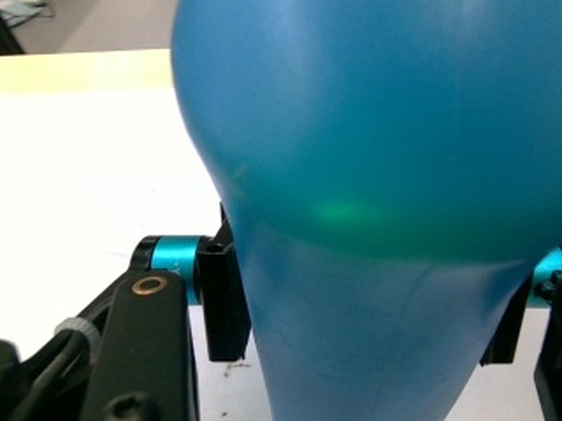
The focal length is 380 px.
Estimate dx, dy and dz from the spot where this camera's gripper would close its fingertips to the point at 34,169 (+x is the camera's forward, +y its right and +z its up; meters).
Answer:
(0.217, -0.221, 0.041)

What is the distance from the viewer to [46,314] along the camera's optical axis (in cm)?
24.3

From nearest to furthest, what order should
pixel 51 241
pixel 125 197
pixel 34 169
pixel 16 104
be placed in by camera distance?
pixel 51 241 → pixel 125 197 → pixel 34 169 → pixel 16 104

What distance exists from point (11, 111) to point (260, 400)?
0.362 metres

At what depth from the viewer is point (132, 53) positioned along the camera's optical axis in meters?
0.460

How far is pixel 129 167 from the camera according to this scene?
12.72 inches

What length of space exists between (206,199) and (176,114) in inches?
4.49

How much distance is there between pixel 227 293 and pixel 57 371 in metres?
0.035

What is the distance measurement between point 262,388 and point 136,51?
0.413 metres

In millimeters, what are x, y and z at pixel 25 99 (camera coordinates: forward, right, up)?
(396, -250, 110)

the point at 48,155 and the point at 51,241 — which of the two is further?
the point at 48,155

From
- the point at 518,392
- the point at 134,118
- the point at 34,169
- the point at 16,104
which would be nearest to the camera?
the point at 518,392

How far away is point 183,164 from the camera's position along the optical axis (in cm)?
32.1

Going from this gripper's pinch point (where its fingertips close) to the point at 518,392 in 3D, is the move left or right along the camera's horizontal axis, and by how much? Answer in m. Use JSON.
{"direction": "right", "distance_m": 0.107}

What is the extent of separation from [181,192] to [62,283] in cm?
9.9

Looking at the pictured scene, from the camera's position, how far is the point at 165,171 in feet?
1.041

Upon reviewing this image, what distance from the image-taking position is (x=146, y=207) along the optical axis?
11.56 inches

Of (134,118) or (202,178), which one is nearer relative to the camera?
(202,178)

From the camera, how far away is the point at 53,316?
0.793 feet

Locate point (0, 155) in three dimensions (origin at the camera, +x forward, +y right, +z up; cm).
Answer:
(34.2, -23.6, 4.7)

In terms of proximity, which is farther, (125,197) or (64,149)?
(64,149)

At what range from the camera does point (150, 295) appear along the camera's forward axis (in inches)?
2.80

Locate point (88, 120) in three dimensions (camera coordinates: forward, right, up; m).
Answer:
(0.368, -0.177, 0.084)

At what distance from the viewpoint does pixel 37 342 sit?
0.761 feet

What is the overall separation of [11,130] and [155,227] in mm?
193

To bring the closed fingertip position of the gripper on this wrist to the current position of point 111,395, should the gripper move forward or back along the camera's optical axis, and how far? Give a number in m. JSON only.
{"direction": "back", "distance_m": 0.064}

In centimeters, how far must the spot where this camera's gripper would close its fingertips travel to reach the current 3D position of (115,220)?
22.4
